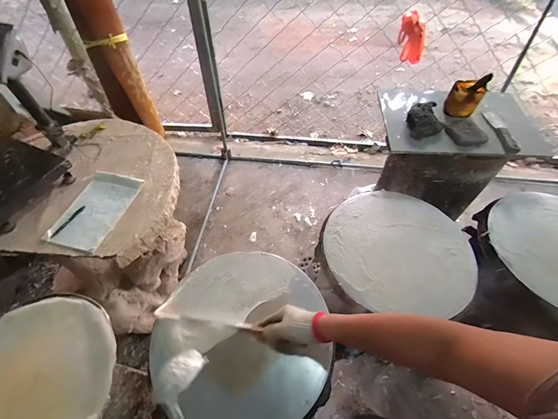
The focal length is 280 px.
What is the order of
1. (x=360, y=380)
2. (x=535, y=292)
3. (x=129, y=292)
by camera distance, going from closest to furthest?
1. (x=535, y=292)
2. (x=129, y=292)
3. (x=360, y=380)

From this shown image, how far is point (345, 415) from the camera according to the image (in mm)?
1241

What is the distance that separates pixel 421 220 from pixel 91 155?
1.203m

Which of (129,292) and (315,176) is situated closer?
(129,292)

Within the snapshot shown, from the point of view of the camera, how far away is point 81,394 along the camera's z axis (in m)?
0.565

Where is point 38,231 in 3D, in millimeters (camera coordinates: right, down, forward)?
(-764, 70, 903)

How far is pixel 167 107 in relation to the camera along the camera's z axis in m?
2.521

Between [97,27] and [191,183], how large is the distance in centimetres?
110.2

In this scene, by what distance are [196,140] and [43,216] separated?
1534 mm

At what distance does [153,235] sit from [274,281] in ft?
1.507

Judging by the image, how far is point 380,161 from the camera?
7.323 ft

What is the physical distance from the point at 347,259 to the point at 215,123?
1881 mm

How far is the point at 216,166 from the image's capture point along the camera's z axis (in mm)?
2093

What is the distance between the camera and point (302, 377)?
1.951 ft

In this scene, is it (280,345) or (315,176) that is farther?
(315,176)

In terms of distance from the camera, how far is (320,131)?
8.547 ft

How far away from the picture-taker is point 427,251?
77.0 centimetres

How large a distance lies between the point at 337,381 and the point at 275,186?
4.032ft

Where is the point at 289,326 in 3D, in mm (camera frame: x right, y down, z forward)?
(21, 221, 539)

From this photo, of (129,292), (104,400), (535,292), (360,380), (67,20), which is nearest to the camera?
(104,400)

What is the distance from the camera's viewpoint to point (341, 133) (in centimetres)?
258.5

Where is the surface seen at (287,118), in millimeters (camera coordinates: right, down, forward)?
(74, -810, 2536)
